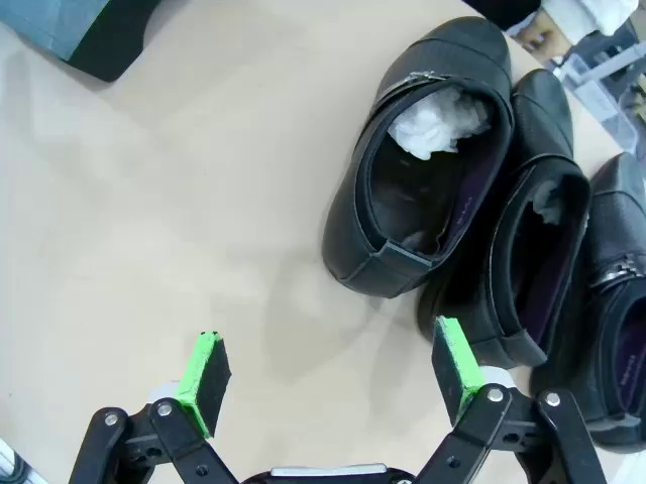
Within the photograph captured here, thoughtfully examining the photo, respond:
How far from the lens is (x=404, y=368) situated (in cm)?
25.1

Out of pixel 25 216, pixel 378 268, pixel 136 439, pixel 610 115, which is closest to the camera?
pixel 136 439

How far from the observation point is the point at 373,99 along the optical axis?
10.47 inches

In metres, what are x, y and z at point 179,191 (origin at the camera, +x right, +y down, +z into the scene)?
(-0.101, -0.043, 0.241)

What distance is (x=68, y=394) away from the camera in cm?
21.6

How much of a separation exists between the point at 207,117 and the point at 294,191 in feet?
0.283

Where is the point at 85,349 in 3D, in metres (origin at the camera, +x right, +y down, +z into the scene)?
(-0.174, 0.071, 0.222)

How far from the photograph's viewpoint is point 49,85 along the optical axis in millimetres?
231

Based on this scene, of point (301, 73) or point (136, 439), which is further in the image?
point (301, 73)

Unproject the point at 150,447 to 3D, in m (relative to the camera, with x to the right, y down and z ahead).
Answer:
(-0.047, 0.053, 0.082)

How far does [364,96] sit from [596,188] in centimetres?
23.0

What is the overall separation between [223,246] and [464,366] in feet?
0.599

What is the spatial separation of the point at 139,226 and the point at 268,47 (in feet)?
0.558

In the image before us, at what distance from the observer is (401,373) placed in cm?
25.1

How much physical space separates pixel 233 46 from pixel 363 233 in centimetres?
19.9

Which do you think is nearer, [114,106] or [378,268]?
[378,268]

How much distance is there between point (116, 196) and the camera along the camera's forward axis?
0.770 feet

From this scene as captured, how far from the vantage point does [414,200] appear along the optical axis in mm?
249

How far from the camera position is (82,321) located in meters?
0.223

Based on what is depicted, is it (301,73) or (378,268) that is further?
(301,73)

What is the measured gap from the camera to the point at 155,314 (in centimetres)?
23.2

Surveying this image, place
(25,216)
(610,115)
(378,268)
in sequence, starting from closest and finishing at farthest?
1. (378,268)
2. (25,216)
3. (610,115)

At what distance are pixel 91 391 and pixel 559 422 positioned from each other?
281 mm
